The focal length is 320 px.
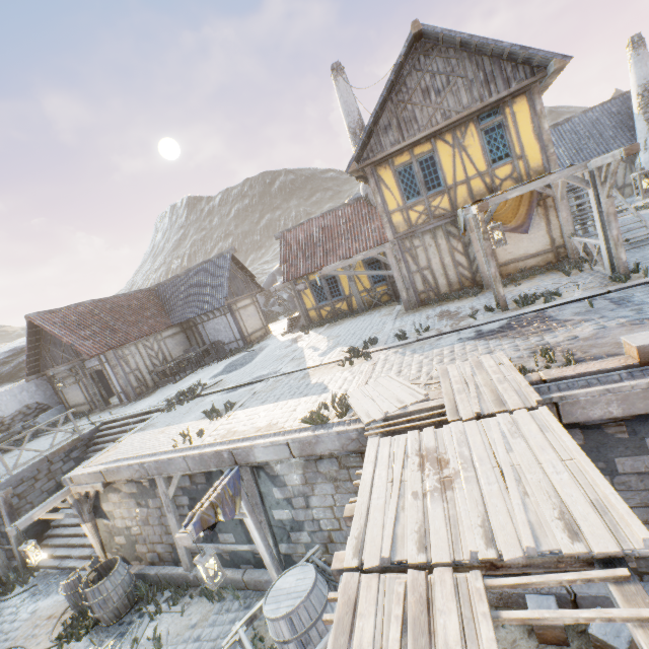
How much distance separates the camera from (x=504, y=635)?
5004 millimetres

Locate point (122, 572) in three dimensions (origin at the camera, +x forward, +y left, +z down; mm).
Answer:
(8242, 5138, 6298)

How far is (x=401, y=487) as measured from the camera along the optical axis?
3785mm

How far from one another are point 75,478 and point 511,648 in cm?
1090

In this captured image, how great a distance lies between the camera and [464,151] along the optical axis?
37.3 feet

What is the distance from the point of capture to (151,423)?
38.3 feet

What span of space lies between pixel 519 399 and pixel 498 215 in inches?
358

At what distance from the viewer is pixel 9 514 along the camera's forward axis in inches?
452

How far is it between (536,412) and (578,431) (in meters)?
1.26

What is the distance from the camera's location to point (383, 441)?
15.7ft

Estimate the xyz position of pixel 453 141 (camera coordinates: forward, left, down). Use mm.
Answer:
(11383, -4535, -6421)

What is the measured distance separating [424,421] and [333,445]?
6.32 ft

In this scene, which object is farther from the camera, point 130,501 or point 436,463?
point 130,501

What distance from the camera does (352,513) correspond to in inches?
146

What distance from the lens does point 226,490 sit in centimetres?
620

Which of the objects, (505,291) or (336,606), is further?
(505,291)

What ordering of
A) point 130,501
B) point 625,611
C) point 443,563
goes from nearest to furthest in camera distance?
1. point 625,611
2. point 443,563
3. point 130,501

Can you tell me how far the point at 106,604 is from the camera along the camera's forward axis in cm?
784

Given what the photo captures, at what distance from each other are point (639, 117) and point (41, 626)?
105 ft

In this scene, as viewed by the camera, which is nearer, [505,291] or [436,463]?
[436,463]

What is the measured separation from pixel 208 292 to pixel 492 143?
16.2 metres

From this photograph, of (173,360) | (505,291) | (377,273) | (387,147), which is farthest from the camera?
(173,360)

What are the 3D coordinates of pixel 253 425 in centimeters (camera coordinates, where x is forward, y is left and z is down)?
(790, 174, 246)
